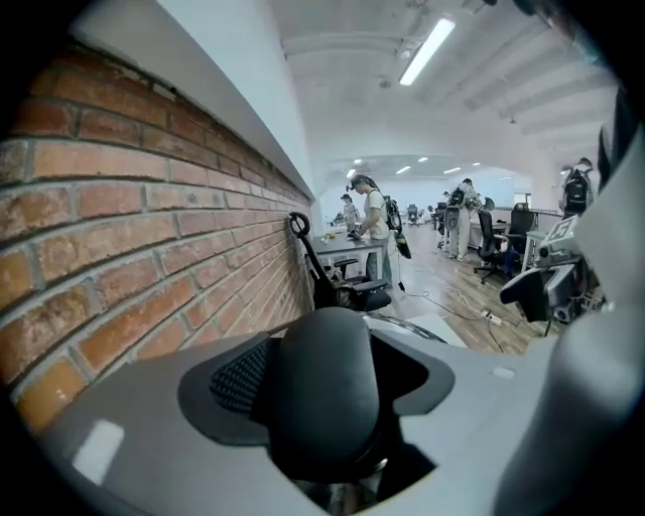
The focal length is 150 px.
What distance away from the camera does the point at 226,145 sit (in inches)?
14.55

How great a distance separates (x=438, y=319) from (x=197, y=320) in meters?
0.66

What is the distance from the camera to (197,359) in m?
0.06

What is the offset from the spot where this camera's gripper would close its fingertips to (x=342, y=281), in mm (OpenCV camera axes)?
(153, 118, 1054)

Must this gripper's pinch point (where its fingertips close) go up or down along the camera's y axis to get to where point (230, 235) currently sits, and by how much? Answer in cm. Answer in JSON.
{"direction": "up", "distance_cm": 12.4}

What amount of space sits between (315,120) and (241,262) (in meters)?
3.00

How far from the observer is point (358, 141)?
224.9cm

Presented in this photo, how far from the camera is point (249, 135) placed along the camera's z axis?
40.0cm

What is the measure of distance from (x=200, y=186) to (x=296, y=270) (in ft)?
2.88

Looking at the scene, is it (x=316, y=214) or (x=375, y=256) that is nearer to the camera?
(x=375, y=256)

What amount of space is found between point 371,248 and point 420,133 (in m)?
2.67

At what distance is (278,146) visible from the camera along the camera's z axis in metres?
0.53

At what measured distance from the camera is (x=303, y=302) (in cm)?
119.3

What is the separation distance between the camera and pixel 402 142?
2.17m

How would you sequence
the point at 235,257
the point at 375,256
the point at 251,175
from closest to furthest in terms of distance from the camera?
the point at 235,257, the point at 251,175, the point at 375,256

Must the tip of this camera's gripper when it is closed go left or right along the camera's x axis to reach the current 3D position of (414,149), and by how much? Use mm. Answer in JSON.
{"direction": "right", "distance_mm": 1726}

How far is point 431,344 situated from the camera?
0.234 feet

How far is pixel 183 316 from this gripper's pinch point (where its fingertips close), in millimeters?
285

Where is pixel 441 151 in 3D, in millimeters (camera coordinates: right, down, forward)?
(2343, -2107, 2112)

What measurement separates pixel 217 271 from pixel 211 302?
0.255 feet

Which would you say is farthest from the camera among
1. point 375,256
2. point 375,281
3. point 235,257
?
point 375,256

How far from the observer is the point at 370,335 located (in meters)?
0.10

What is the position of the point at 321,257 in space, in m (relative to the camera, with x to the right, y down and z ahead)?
(0.006, -0.022, 1.512)

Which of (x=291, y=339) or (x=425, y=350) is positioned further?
(x=291, y=339)

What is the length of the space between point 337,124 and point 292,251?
2.60 meters

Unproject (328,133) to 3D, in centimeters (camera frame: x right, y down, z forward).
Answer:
(11.7, -223.1, 222.4)
